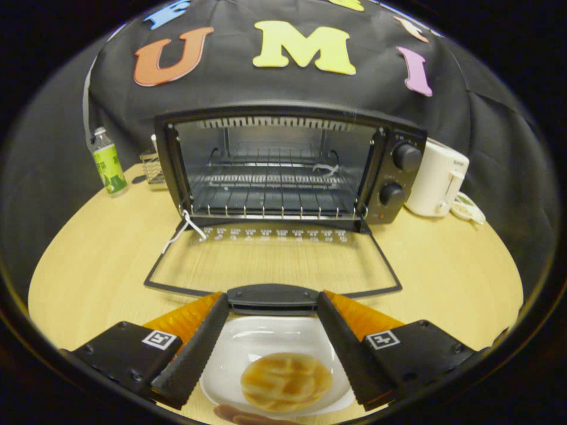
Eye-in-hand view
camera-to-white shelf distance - White shelf not visible.
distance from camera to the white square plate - 13.1 cm.
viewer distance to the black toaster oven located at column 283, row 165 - 38.0 cm.
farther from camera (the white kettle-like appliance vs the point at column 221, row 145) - The point at column 221, row 145.
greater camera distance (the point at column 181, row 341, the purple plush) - Purple plush not visible.
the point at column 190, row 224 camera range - 23.4 cm.
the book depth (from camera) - Not in frame.
